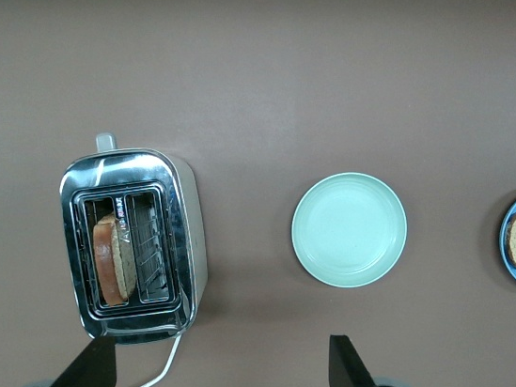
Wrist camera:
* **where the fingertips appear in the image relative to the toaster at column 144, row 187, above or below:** below
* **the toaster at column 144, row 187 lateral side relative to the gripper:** left
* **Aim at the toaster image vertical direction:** up
